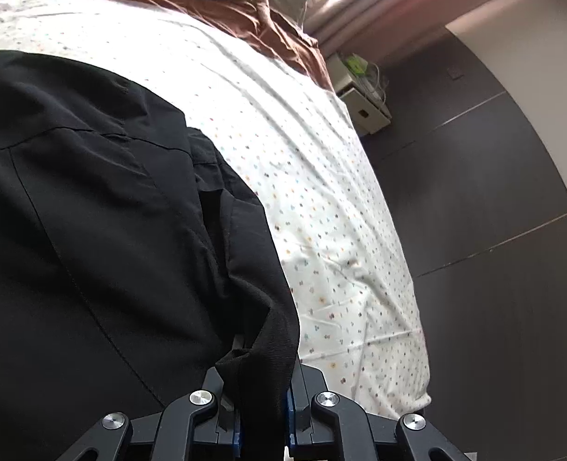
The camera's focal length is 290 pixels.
As the crow flies, the small white cabinet at column 361, row 96 to the large black garment at column 74, row 235 is 59.2 inches.
Of point column 358, row 64 and the large black garment at column 74, row 235, the shallower in depth is the large black garment at column 74, row 235.
Between the small white cabinet at column 361, row 96 and point column 84, row 165, the object deeper in the scene is the small white cabinet at column 361, row 96.
As for point column 275, row 109 and point column 54, row 211, the farther away is point column 275, row 109.
In this image, the depth of point column 462, row 371 is roughly 40.9 inches.
In this photo, of point column 56, row 362 and point column 486, row 338, the one closer to the camera is point column 56, row 362.
A string stretched from point column 462, row 371 to point column 84, row 165 would measure 59.0 inches.
